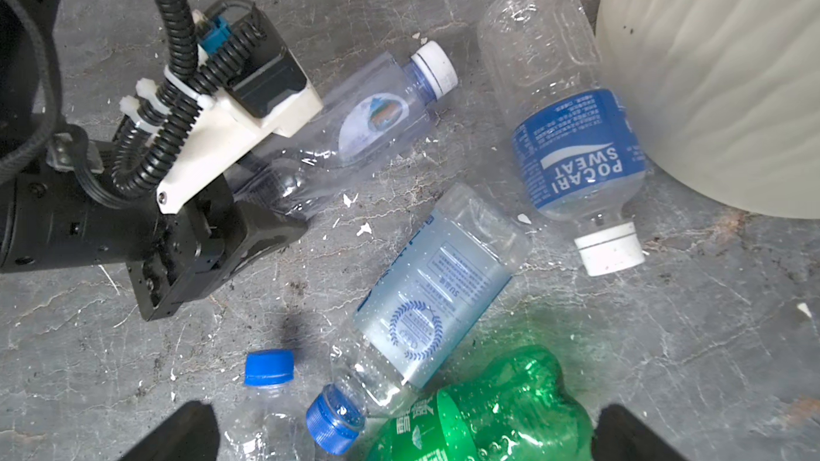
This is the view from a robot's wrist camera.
Q1. Does the bin located at (810,27) come after or before the image centre in a right-to-left scan?
A1. before

Q2. In the camera image, with column numbers increasing leftward, does the Pocari Sweat bottle located at (573,136) have a smaller or larger column number than the gripper?
A2. smaller

Q3. In a list sorted by increasing x-coordinate, would an object exactly at the image centre come before or after the bin located at (810,27)?
A3. before

